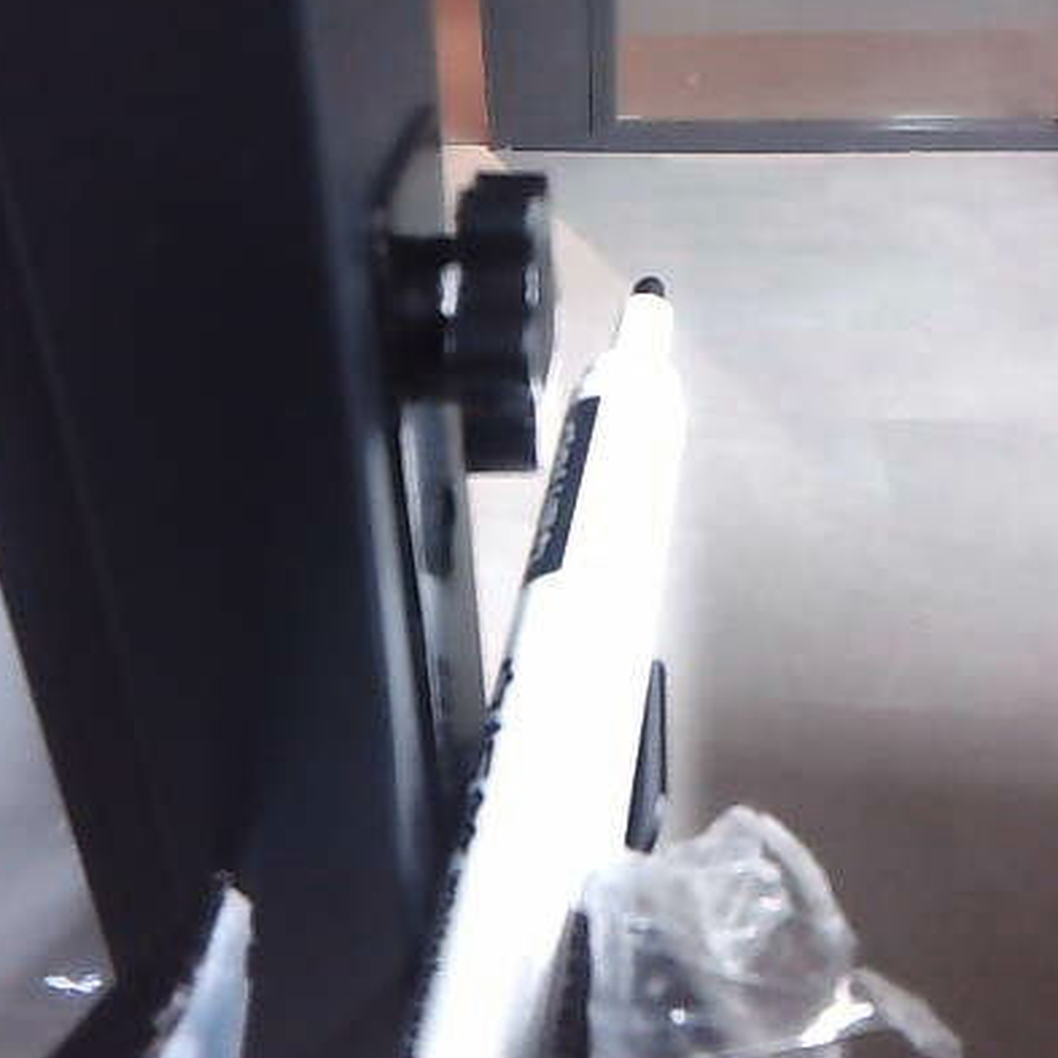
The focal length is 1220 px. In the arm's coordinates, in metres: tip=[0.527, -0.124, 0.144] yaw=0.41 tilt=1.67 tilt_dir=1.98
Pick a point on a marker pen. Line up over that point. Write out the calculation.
Marker pen: at (577, 582)
Where the gripper would land: (423, 889)
Gap right in the picture ≈ 0.012 m
Gap up in the picture ≈ 0.044 m
Picture right, in the arm's axes = (cos(yaw), sin(yaw)) = (cos(0.41), sin(0.41)) = (0.917, 0.399)
Picture up, in the arm's axes = (-sin(yaw), cos(yaw)) = (-0.399, 0.917)
Move = gap right × picture right + gap up × picture up = 0.012 × (0.917, 0.399) + 0.044 × (-0.399, 0.917) = (-0.007, 0.045) m
Target = tip + move = (0.527, -0.124) + (-0.007, 0.045) = (0.520, -0.079) m
Length of the move = √((-0.007)² + 0.045²) = 0.046 m
Lined up to begin with (within 0.02 m)? 0.046 ≥ 0.02, so no
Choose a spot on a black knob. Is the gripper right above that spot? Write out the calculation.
Black knob: at (483, 308)
Where the gripper would land: (423, 889)
Gap right in the picture ≈ 0.007 m
Gap up in the picture ≈ 0.010 m
Picture right, in the arm's axes = (cos(yaw), sin(yaw)) = (cos(0.41), sin(0.41)) = (0.917, 0.399)
Picture up, in the arm's axes = (-sin(yaw), cos(yaw)) = (-0.399, 0.917)
Move = gap right × picture right + gap up × picture up = 0.007 × (0.917, 0.399) + 0.010 × (-0.399, 0.917) = (0.002, 0.012) m
Target = tip + move = (0.527, -0.124) + (0.002, 0.012) = (0.529, -0.112) m
Length of the move = √(0.002² + 0.012²) = 0.012 m
Lined up (within 0.02 m)? 0.012 < 0.02, so yes
